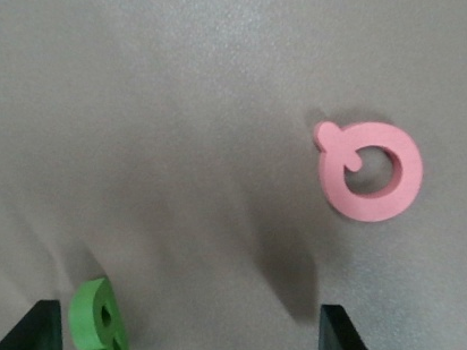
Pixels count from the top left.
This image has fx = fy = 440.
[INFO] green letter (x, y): x=102, y=329
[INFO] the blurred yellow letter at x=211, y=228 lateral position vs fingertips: not in view
